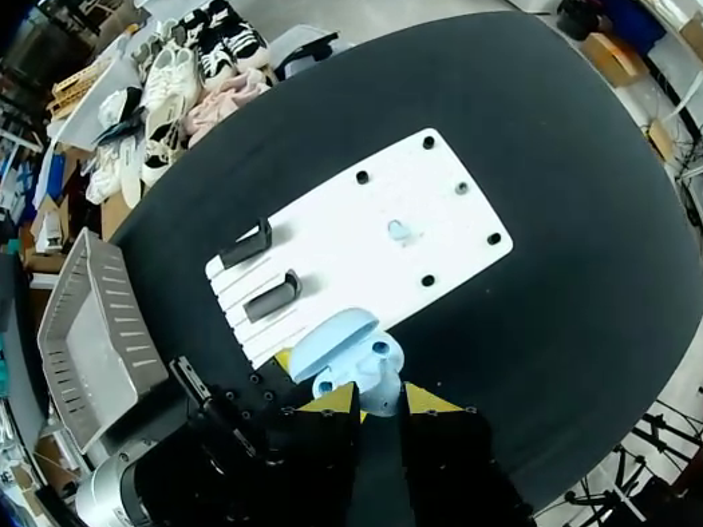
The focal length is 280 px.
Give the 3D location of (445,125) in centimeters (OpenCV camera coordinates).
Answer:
(10.3, -16.1, 28.3)

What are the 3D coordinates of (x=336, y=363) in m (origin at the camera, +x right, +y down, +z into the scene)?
(-0.007, 0.046, 0.124)

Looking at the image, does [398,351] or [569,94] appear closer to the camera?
[398,351]

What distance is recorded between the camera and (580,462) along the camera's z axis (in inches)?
8.43

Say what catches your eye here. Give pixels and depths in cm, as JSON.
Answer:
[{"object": "white perforated board", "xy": [350, 224], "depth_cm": 27.6}]

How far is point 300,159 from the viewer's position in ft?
0.982

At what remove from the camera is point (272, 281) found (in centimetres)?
28.0

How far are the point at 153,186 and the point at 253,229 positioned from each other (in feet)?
0.677

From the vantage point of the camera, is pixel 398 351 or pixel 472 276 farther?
pixel 472 276

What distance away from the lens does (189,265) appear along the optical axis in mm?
306

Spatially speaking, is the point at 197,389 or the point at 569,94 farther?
the point at 569,94

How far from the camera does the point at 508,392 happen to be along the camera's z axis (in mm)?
245

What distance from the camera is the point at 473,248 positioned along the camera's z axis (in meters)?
0.258

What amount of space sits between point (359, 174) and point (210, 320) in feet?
0.755

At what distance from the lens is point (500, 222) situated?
0.258 metres

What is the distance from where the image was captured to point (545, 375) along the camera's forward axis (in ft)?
0.791

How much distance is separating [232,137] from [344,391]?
0.342m

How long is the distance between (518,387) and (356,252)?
0.227 meters
